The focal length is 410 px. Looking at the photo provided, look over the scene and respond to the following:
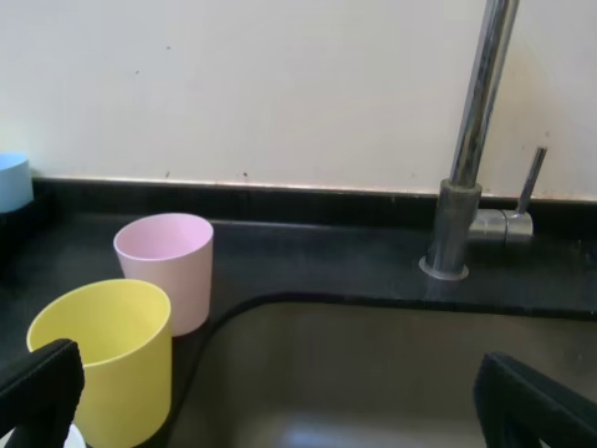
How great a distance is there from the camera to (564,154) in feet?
1.571

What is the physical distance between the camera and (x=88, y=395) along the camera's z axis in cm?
20.6

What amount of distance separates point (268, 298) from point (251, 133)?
0.664ft

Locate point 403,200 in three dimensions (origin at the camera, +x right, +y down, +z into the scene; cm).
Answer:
(12.5, -2.7, 49.2)

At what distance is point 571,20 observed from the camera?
0.420m

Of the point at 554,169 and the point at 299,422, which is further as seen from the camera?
the point at 554,169

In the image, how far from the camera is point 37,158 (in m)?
0.506

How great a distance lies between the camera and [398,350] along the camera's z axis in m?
0.394

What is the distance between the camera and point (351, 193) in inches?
19.40

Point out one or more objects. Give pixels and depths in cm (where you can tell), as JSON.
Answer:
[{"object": "pink cup", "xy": [166, 270], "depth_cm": 29.1}, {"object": "yellow cup", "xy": [106, 356]}, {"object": "tap", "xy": [473, 137], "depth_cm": 36.7}]

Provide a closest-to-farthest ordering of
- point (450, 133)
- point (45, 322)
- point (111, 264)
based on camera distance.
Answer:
point (45, 322) → point (111, 264) → point (450, 133)

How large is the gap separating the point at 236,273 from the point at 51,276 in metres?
0.187

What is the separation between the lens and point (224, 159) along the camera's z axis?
496 mm

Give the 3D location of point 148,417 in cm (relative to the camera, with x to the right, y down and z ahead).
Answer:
(-8.8, 11.4, 23.4)

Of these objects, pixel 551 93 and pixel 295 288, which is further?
pixel 551 93

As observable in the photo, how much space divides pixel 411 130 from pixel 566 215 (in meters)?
0.215

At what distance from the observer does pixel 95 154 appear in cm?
50.1

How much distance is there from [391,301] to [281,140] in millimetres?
224
